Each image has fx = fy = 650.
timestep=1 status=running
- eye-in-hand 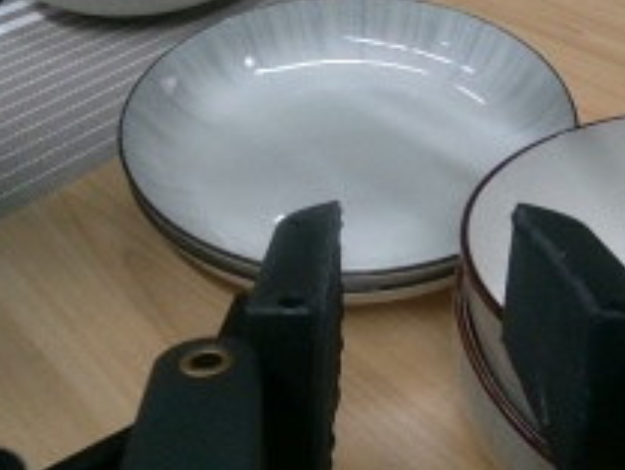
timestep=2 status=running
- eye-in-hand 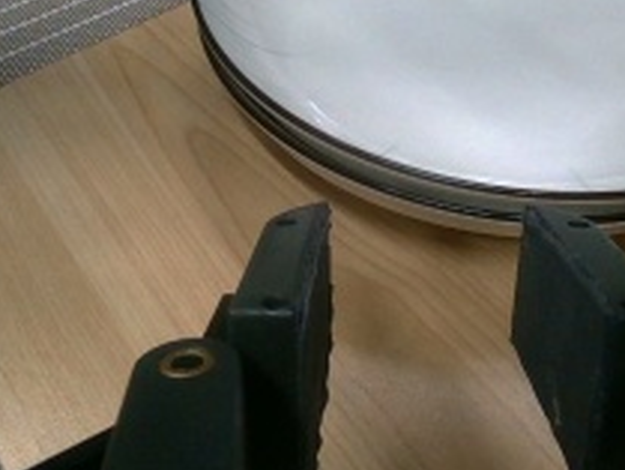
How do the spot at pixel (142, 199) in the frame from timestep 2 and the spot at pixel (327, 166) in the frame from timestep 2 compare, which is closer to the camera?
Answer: The spot at pixel (327, 166) in the frame from timestep 2
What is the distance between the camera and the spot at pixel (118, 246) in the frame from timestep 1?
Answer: 268mm
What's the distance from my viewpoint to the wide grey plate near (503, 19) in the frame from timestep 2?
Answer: 201mm
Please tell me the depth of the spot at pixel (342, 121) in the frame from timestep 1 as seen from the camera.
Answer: 300mm
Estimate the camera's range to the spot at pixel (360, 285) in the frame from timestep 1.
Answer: 201mm
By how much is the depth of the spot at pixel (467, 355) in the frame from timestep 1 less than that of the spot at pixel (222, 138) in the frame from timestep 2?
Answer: 46mm
